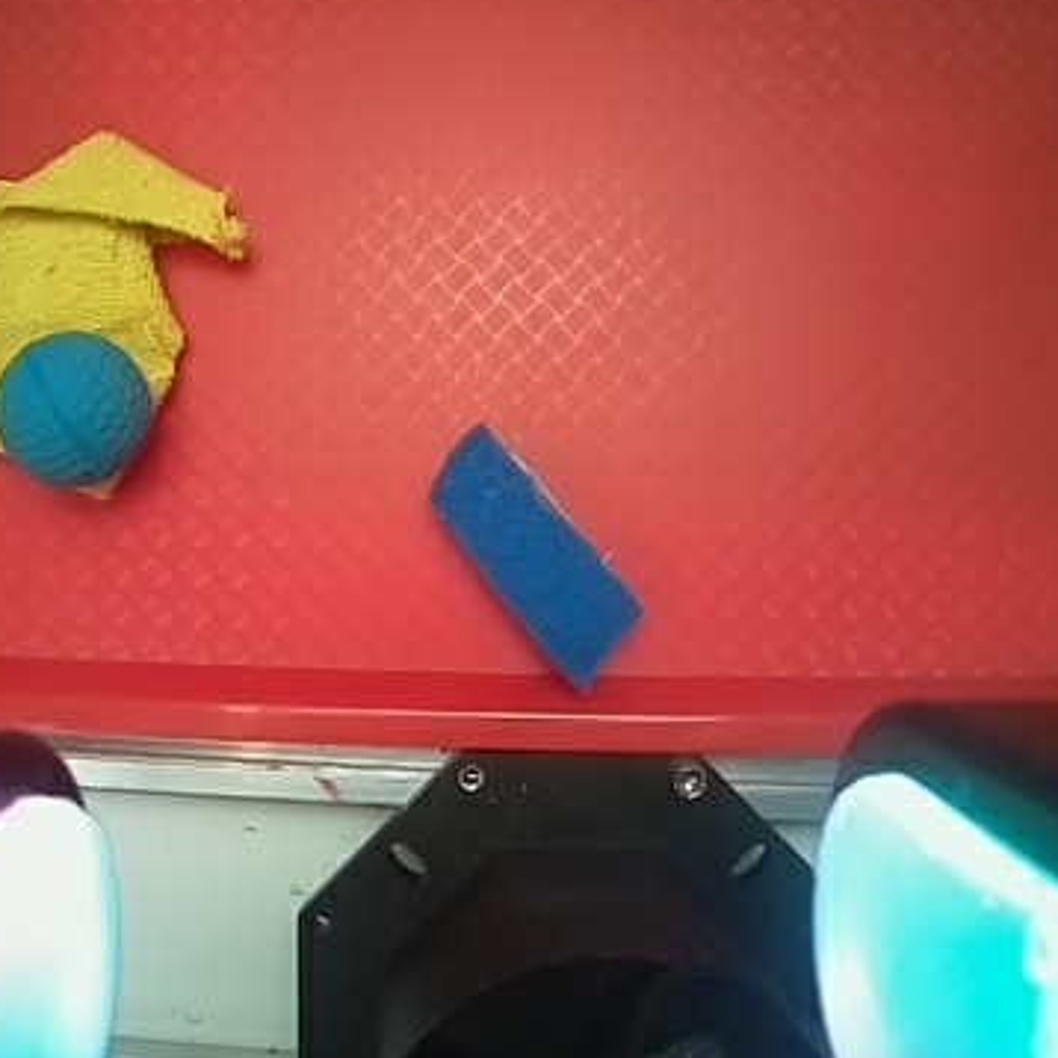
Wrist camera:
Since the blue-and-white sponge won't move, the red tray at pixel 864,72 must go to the left in the image to meet it.
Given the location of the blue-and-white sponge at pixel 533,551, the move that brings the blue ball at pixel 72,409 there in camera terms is 11.6cm right, 3.7cm down and 2.3cm forward.
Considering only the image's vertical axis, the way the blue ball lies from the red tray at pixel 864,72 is down.
